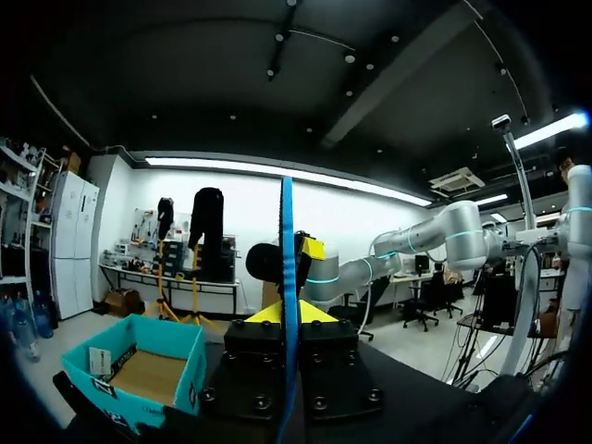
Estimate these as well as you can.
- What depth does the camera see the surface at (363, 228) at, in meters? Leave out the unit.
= 3.70
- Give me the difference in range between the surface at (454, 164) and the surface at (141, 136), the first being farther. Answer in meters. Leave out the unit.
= 0.61
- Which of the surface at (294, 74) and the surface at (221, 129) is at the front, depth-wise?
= surface at (294, 74)
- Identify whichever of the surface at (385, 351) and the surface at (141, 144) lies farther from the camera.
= surface at (141, 144)
